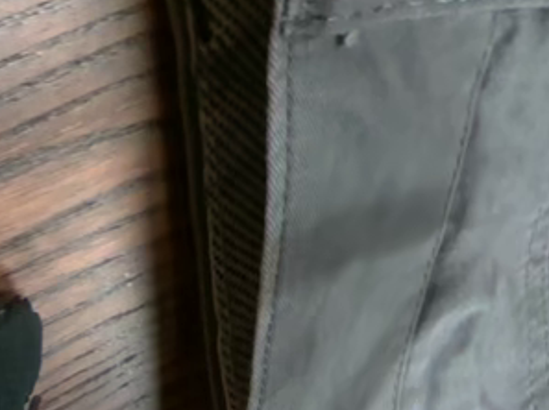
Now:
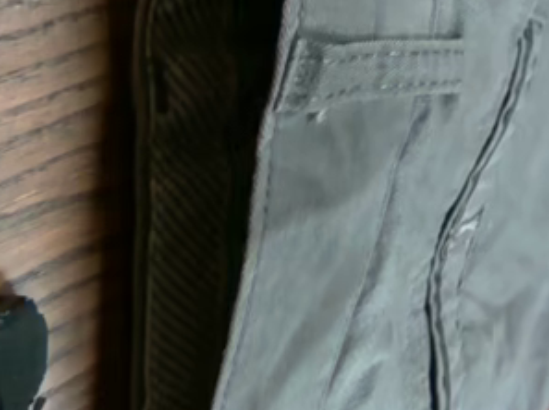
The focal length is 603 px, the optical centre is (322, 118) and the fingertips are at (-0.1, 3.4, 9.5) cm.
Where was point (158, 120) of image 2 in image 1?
[199, 49]
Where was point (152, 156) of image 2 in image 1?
[198, 86]
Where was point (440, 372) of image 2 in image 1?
out of view
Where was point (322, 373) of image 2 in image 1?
[403, 320]
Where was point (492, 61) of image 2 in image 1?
out of view
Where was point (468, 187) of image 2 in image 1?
out of view
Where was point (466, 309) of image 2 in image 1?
out of view
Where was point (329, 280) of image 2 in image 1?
[393, 223]
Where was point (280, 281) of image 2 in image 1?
[321, 224]
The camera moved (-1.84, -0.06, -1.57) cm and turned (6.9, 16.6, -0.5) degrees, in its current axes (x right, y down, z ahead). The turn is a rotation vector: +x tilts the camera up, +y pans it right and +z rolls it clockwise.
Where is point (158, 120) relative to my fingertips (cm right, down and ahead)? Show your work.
In image 1: (199, 49)
Lens distortion: small
Corrected for the turn = (199, 49) rotated by (-6.9, -16.6, 0.5) degrees = (2, 117)
Parallax in x = 2 - 158 = -156 px
Pixels from centre = 2 - 322 = -320 px
Depth = (focal length * move right - pixels from centre * move ahead) / parallax = (603 * (-1.84) - (-320) * (-1.57)) / (-156) = (-1109.52 - 502.4) / (-156) = -1611.92 / (-156) = 10.3 cm
Right of the camera = (x - centre x) * depth / focal length = (158 - 322) * 10.3 / 603 = -2.8 cm
Down from the camera = (y - centre y) * depth / focal length = (120 - 118) * 10.3 / 603 = 0.0 cm
From the fingertips = (right, down, depth) - fingertips = (-2.8, 0.0, 10.3) - (-0.1, 3.4, 9.5) = (-2.7, -3.4, 0.8) cm
Is that point where the fingertips would close? no
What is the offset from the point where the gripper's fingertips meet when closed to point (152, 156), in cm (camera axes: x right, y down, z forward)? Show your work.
In image 1: (198, 86)
Lens distortion: small
Corrected for the turn = (198, 86) rotated by (-6.9, -16.6, 0.5) degrees = (-2, 158)
Parallax in x = -2 - 152 = -154 px
Pixels from centre = -2 - 322 = -324 px
Depth = (focal length * move right - pixels from centre * move ahead) / parallax = (603 * (-1.84) - (-324) * (-1.57)) / (-154) = (-1109.52 - 508.68) / (-154) = -1618.2 / (-154) = 10.5 cm
Right of the camera = (x - centre x) * depth / focal length = (152 - 322) * 10.5 / 603 = -3.0 cm
Down from the camera = (y - centre y) * depth / focal length = (156 - 118) * 10.5 / 603 = 0.7 cm
From the fingertips = (right, down, depth) - fingertips = (-3.0, 0.7, 10.5) - (-0.1, 3.4, 9.5) = (-2.9, -2.7, 1.0) cm
Is that point where the fingertips would close? no
